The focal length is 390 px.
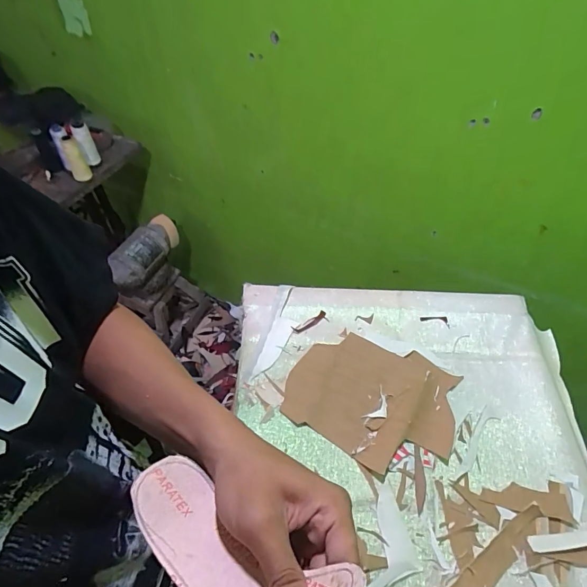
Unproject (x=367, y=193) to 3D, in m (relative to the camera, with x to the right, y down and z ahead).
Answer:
(0.206, -0.271, 1.078)

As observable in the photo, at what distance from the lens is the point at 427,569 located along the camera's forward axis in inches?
20.88

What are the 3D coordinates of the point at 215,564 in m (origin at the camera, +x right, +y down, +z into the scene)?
(-0.047, 0.166, 0.235)

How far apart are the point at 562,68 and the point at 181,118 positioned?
3.025ft

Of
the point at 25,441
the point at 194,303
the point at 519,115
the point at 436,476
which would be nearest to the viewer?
the point at 25,441

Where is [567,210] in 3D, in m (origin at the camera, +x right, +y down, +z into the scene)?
(0.604, -0.181, 0.838)

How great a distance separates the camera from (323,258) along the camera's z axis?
1.319m

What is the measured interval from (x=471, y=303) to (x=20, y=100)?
1.427 m

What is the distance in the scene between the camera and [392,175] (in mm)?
992

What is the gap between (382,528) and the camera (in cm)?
57.0

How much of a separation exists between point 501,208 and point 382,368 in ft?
1.635

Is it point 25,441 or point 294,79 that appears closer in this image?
point 25,441

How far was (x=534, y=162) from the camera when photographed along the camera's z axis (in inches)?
31.73

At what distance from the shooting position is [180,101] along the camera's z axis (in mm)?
1118

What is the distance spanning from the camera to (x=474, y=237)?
0.998m

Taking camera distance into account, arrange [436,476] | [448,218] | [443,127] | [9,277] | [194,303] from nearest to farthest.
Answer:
[9,277]
[436,476]
[443,127]
[448,218]
[194,303]

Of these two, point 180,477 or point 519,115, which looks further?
point 519,115

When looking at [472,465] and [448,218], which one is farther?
[448,218]

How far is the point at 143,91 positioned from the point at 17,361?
1.118 m

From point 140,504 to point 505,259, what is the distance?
102.1 cm

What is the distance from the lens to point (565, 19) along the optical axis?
0.753 m

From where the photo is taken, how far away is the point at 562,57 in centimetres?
64.1

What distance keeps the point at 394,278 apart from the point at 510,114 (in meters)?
0.570
